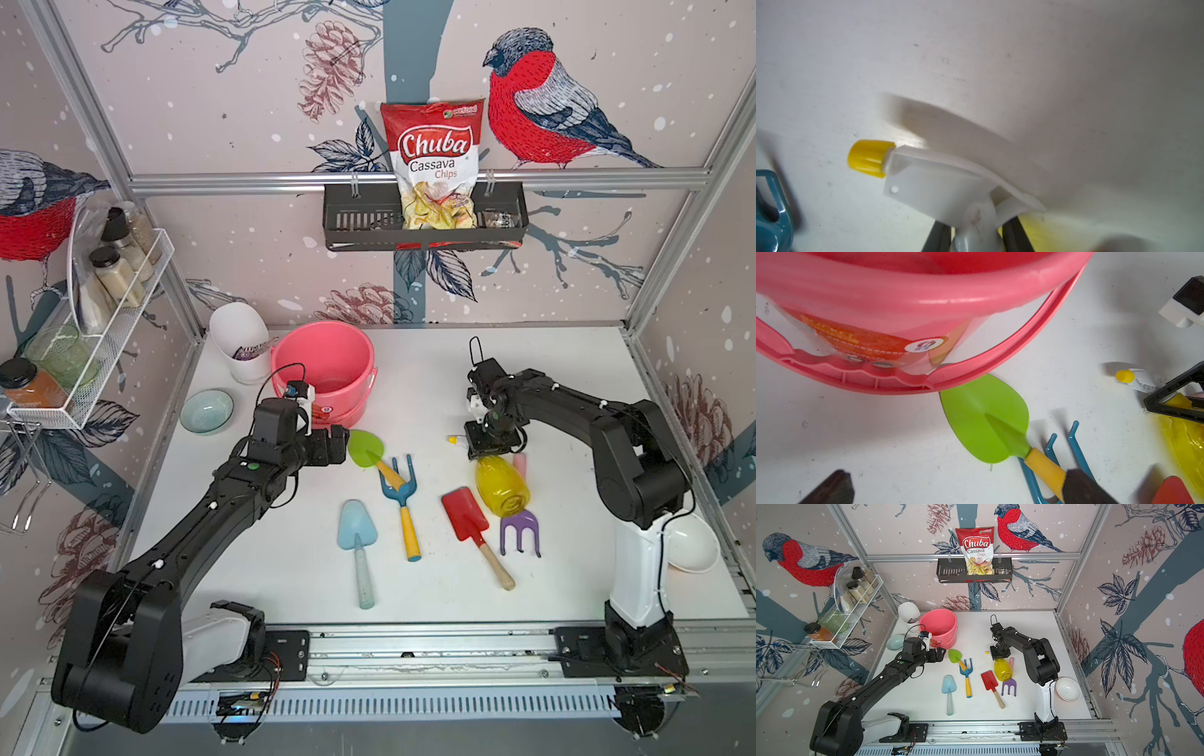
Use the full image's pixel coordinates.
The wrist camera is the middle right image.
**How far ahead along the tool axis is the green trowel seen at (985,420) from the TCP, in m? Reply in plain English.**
The forward offset of the green trowel seen at (985,420) from the gripper's fingertips along the gripper's axis is 0.11 m.

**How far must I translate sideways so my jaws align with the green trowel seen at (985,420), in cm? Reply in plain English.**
The left-right offset of the green trowel seen at (985,420) with respect to the end effector is 3 cm to the right.

